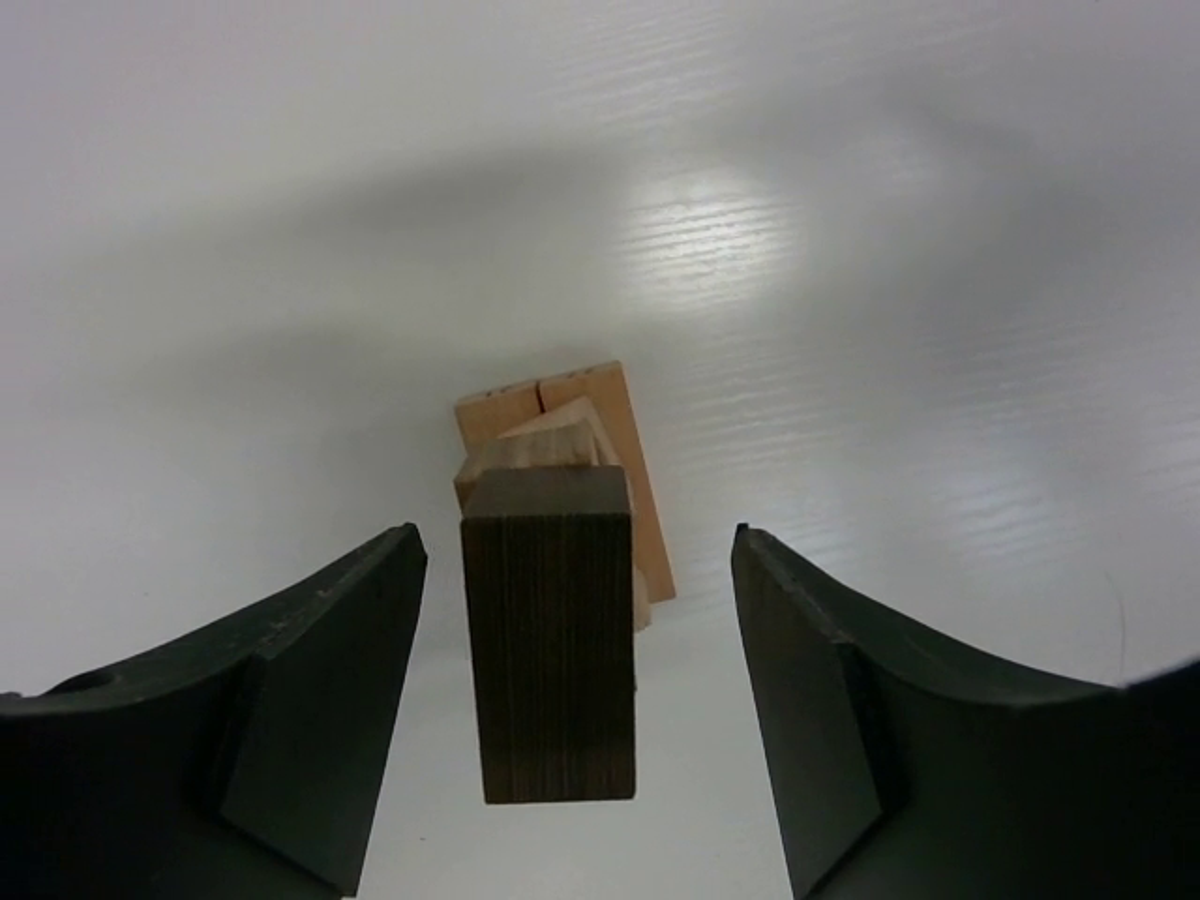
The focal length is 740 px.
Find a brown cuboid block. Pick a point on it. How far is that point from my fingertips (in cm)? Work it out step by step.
Where the fingertips would meet: at (573, 542), depth ≈ 14.9 cm
Brown cuboid block: at (548, 533), depth ≈ 12.5 cm
Forward = object depth − fingertip depth = 12.5 − 14.9 = -2.4 cm
Right of the fingertips ≈ -0.3 cm
Down from the fingertips ≈ -0.5 cm
Straight-line distance = √(forward² + right² + down²) = √((-2.4)² + (-0.3)² + (-0.5)²) = 2.5 cm
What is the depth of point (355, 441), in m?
0.23
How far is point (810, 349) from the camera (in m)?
0.22
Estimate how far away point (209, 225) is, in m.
0.21
